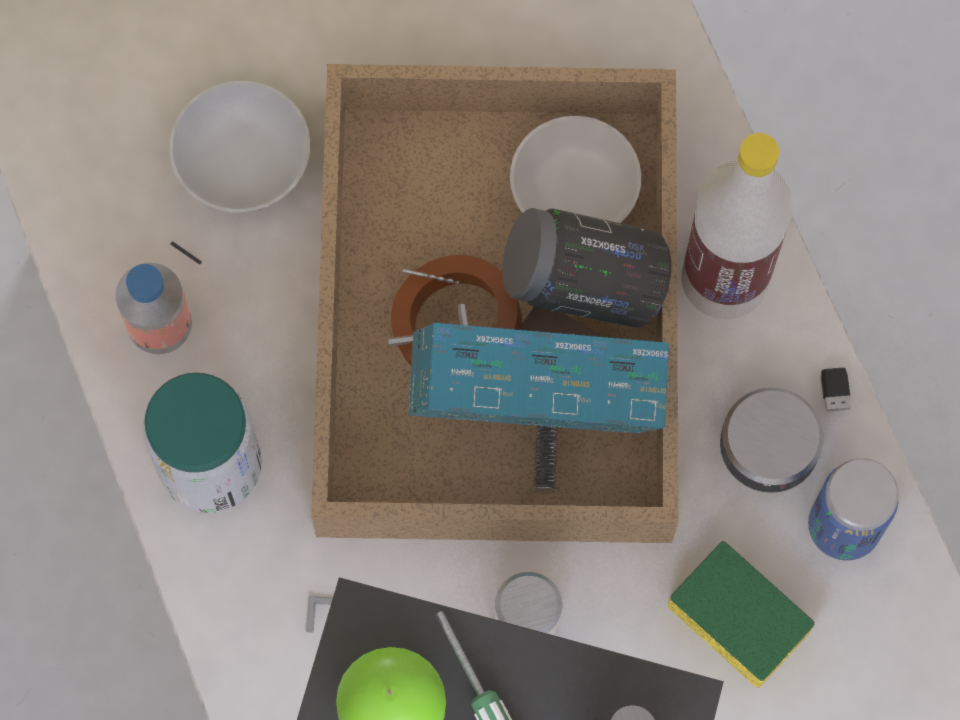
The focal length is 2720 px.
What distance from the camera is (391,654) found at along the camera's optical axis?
1.913 m

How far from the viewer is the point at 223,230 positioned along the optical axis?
237.6 centimetres

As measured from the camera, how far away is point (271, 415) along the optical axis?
7.634ft

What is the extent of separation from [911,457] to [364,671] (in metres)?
1.216

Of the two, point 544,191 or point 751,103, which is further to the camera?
point 751,103

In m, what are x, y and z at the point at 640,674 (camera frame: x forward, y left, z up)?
(1.970, -0.116, -0.228)

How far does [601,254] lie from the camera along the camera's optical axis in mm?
2238

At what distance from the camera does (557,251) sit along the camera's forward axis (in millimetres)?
2226

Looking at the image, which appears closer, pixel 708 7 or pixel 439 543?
pixel 439 543

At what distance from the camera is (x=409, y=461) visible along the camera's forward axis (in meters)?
2.312

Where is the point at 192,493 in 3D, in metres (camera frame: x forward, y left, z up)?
(2.234, 0.236, -0.110)

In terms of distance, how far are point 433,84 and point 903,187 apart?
89.3 centimetres

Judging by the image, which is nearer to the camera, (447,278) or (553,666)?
(553,666)

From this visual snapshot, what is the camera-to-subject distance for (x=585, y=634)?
227.2 cm

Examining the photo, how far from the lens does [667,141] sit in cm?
232.0

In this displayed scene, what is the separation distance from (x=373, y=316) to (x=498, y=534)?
0.226 metres

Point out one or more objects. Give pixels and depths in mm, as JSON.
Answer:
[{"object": "jar", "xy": [202, 442], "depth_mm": 2174}, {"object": "box", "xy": [538, 378], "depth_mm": 2189}]

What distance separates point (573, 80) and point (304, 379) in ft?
1.133
